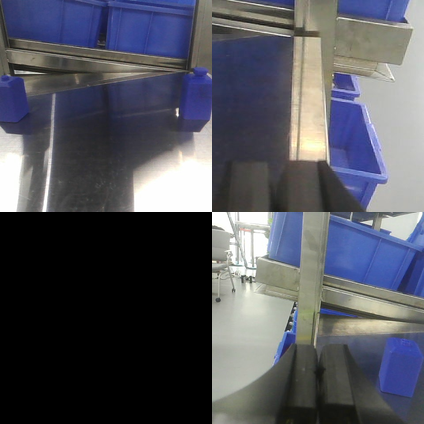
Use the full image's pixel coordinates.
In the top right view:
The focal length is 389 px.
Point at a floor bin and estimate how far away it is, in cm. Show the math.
Location: (356, 142)
Edge pixels: (340, 98), (368, 204)
Size in the image = √((368 − 340)² + (204 − 98)²) = 110 px
Physical size ≈ 35.3 cm
Depth = focal length × physical size / size in the image = 389 × 35.3 / 110 = 124.8 cm
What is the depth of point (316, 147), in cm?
34.6
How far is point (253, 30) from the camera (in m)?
0.603
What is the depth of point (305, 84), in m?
0.453
